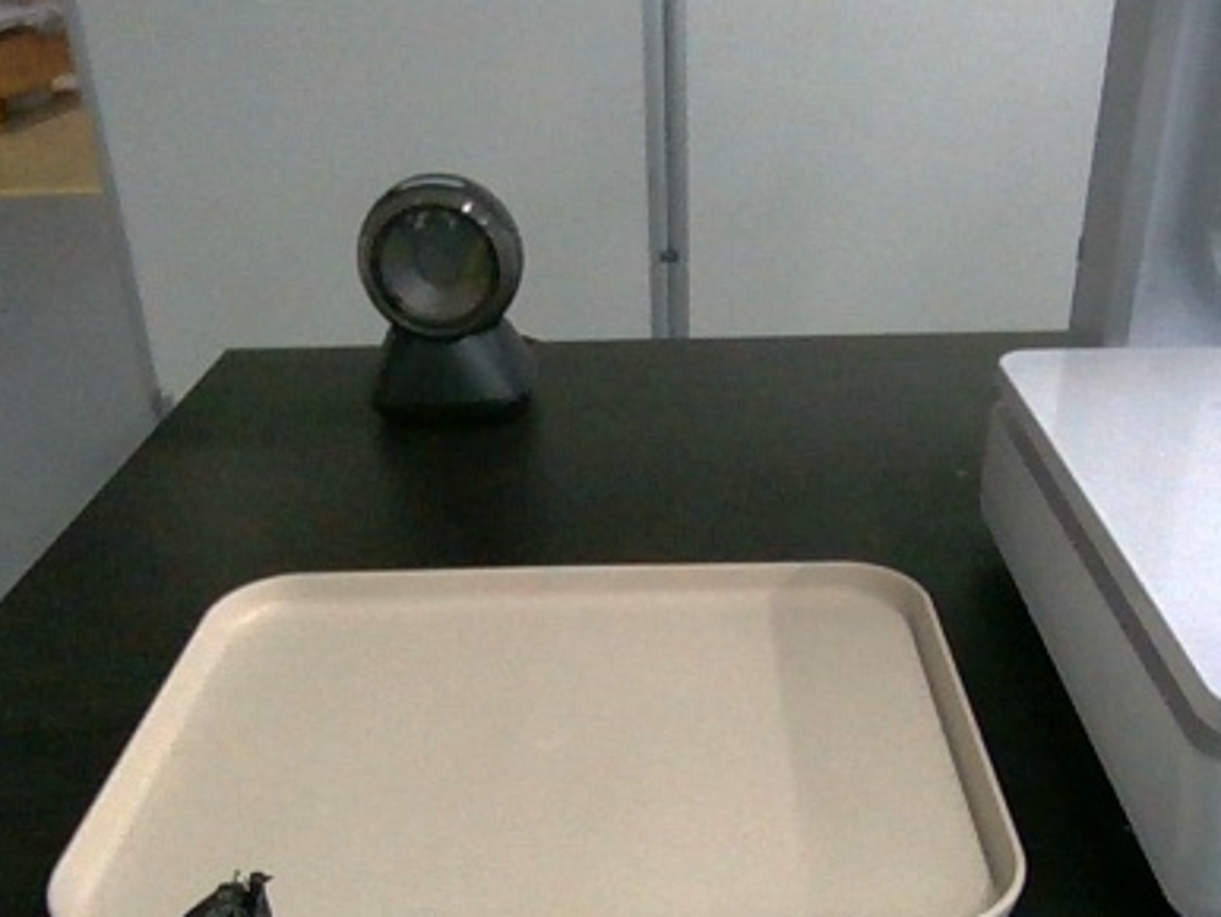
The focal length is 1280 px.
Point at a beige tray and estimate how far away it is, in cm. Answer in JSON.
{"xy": [466, 760], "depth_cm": 46.4}
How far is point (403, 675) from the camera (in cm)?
51.5
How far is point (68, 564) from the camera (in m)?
0.611
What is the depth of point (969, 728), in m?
0.450
